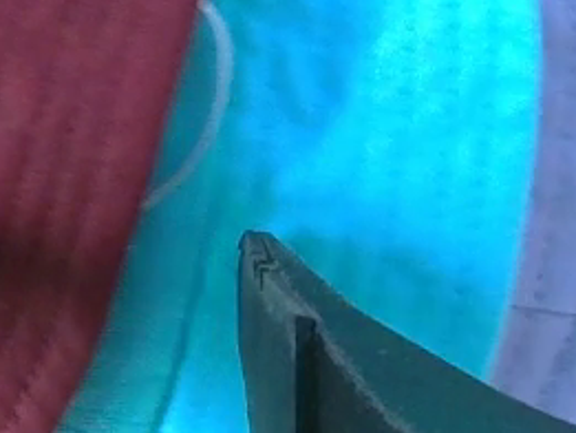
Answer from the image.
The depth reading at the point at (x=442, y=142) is 14.8 centimetres.
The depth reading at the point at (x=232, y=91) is 15.2 centimetres.
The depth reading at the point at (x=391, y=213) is 14.9 centimetres.
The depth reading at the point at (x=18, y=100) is 14.6 centimetres.
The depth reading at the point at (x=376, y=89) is 15.0 centimetres.
